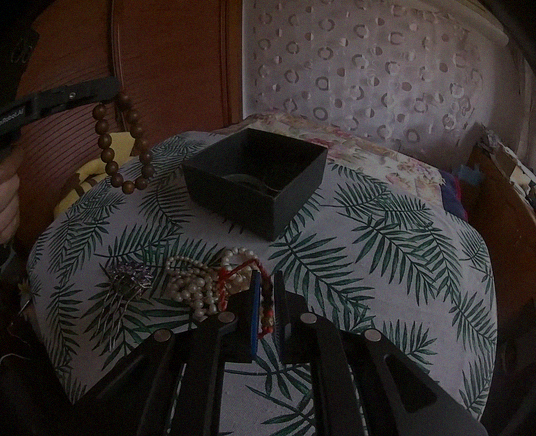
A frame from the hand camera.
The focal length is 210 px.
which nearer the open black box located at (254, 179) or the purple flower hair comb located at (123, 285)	The purple flower hair comb.
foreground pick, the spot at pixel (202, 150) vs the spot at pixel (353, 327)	The spot at pixel (353, 327).
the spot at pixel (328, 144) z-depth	107.0cm.
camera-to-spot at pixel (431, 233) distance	21.1cm.
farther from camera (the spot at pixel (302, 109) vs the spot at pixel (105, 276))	The spot at pixel (302, 109).
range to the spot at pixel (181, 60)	74.0cm.
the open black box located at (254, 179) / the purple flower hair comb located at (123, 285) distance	20.3cm.
